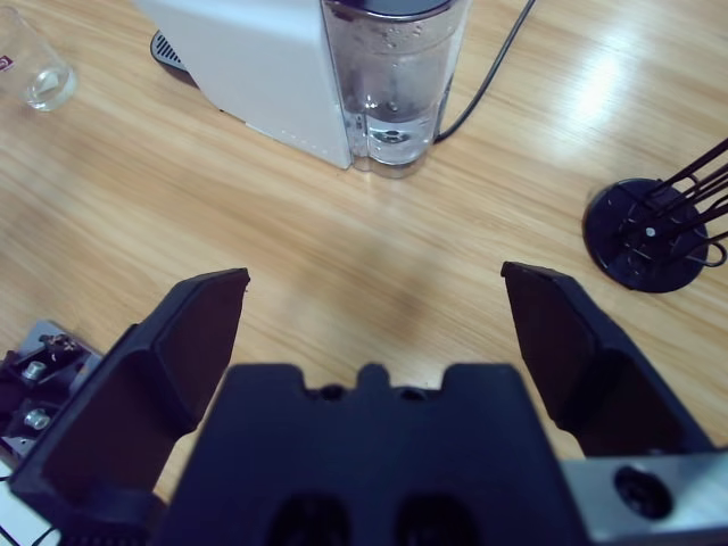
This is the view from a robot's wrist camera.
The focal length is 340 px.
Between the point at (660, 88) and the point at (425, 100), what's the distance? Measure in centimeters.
About 29.4 centimeters
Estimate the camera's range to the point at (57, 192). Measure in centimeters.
About 35.8 centimeters
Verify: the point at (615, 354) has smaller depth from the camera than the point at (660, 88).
Yes
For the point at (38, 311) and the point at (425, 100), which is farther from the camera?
The point at (38, 311)
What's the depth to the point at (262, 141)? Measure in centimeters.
About 35.7 centimeters
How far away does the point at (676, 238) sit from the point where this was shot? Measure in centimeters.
About 30.1 centimeters
